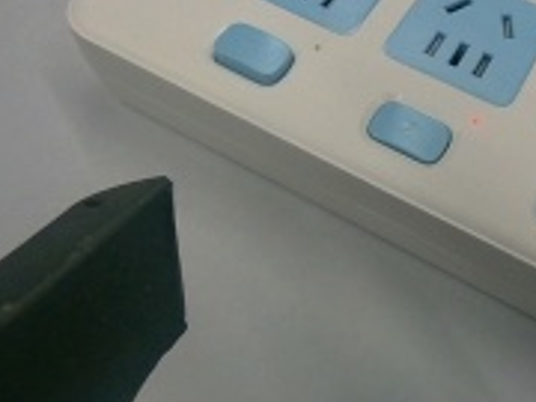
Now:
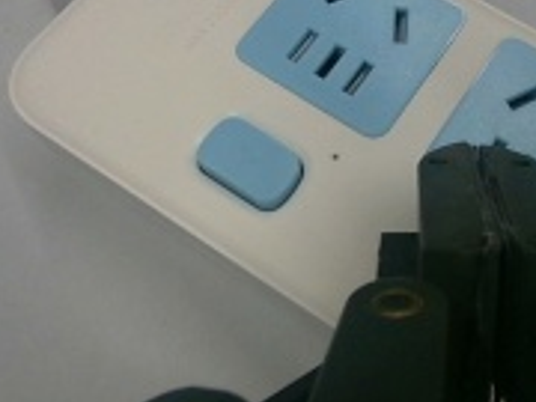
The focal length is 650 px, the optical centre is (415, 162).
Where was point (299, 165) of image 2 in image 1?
[290, 53]
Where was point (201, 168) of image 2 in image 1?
[215, 58]
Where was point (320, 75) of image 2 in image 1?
out of view
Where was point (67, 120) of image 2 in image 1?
[111, 33]
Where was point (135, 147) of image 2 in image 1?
[165, 48]
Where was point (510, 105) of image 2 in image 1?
[447, 11]
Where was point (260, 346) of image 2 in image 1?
[263, 218]
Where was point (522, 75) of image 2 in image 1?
out of view
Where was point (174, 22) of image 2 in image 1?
out of view
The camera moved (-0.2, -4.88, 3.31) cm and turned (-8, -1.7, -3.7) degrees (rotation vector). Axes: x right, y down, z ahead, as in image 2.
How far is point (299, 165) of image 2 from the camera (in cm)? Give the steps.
In image 1: (290, 53)
Lens distortion: small
With the camera's turn undone = (290, 53) rotated by (8, 1.7, 3.7) degrees = (316, -50)
Shift in y = -50 - 165 = -215 px
Pixels from centre = -50 - 162 = -212 px
Depth = (focal length × move down - pixels from centre × move ahead) / shift = (650 × (-4.88) - (-212) × 3.31) / (-215) = (-3172 - (-701.72)) / (-215) = -2470.28 / (-215) = 11.5 cm
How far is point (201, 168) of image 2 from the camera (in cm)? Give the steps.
In image 1: (215, 58)
Lens distortion: small
With the camera's turn undone = (215, 58) rotated by (8, 1.7, 3.7) degrees = (240, -49)
Shift in y = -49 - 168 = -217 px
Pixels from centre = -49 - 162 = -211 px
Depth = (focal length × move down - pixels from centre × move ahead) / shift = (650 × (-4.88) - (-211) × 3.31) / (-217) = (-3172 - (-698.41)) / (-217) = -2473.59 / (-217) = 11.4 cm
